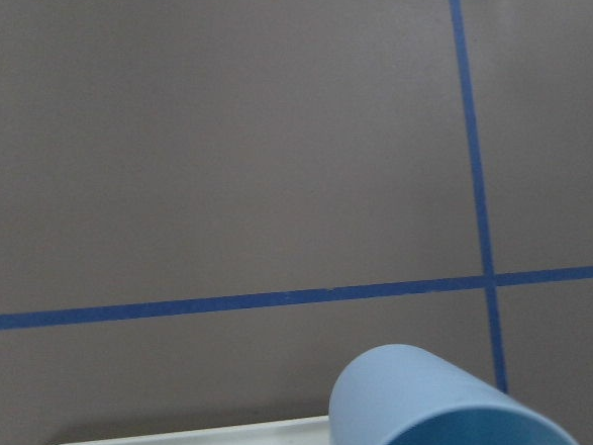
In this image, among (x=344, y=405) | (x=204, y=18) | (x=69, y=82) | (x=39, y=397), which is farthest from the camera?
(x=204, y=18)

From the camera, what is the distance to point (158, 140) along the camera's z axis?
348 millimetres

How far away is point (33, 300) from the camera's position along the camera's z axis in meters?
0.314

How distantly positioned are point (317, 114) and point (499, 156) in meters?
0.161

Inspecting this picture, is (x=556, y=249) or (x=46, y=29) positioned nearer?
(x=46, y=29)

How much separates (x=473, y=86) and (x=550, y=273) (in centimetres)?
17.2

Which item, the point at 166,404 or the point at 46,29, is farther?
the point at 46,29

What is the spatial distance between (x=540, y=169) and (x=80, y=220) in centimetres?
37.2

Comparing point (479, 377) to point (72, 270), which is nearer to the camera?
point (72, 270)

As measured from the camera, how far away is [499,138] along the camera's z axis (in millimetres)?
402

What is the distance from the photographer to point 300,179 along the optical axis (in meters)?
0.363

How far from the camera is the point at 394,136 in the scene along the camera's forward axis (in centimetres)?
38.4

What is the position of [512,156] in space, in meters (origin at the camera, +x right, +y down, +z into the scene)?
(0.186, -0.057, 0.402)

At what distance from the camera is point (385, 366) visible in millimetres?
175

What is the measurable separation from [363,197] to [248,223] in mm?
93

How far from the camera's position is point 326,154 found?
0.371m

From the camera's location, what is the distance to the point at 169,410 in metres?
0.317

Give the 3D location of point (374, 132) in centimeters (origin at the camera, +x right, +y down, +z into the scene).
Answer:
(6.3, -7.2, 38.1)

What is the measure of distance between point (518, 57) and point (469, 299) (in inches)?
8.80

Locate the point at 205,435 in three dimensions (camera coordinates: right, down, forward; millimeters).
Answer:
(-62, 144, 317)

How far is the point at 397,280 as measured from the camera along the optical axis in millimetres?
363

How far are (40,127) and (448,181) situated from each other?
0.311m

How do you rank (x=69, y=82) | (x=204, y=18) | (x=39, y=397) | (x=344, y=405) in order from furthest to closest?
1. (x=204, y=18)
2. (x=69, y=82)
3. (x=39, y=397)
4. (x=344, y=405)
